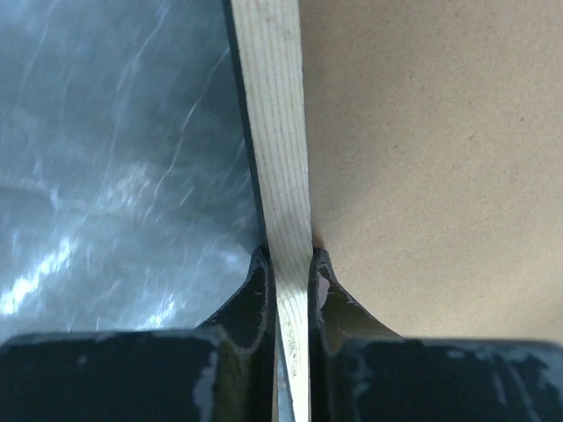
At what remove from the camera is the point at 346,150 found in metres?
0.130

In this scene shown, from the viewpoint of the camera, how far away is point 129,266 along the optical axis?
0.464 feet

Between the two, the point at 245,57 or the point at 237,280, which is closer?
the point at 245,57

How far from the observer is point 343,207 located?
0.145 meters

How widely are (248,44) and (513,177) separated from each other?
0.121 m

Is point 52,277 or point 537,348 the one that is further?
point 52,277

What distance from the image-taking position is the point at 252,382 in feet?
0.167

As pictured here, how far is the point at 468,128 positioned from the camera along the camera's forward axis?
0.442 feet

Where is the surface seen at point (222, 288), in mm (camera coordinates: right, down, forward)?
(-25, 32, 160)

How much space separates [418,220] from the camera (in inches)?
6.13

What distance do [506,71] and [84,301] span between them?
172 mm

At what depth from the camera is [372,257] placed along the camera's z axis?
0.163 metres

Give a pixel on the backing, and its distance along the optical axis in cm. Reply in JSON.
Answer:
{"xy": [483, 157], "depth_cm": 14.4}

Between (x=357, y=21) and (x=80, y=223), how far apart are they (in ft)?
0.349

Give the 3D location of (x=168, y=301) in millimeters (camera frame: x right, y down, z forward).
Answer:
(-46, 37, 156)

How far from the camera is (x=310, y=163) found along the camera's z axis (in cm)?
13.1

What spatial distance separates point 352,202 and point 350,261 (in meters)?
0.030

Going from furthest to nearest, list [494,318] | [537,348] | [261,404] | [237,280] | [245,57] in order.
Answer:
[494,318]
[237,280]
[245,57]
[261,404]
[537,348]
